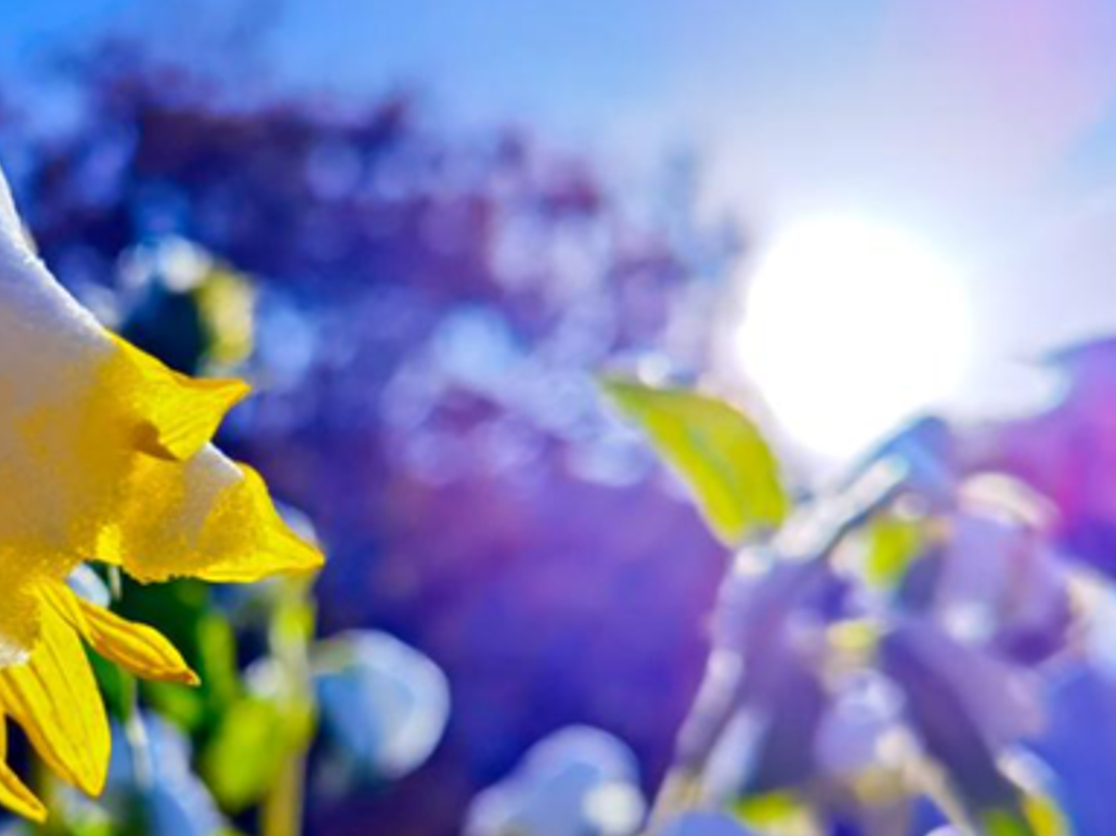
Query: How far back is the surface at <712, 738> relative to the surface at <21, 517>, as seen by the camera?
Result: approximately 26.2 centimetres
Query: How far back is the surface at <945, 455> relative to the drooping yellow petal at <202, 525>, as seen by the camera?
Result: approximately 20.2 centimetres
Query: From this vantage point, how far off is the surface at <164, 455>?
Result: approximately 42.2 centimetres
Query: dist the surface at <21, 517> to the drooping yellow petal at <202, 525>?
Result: approximately 3.3 centimetres
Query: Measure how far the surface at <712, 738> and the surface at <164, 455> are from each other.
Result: approximately 27.6 centimetres
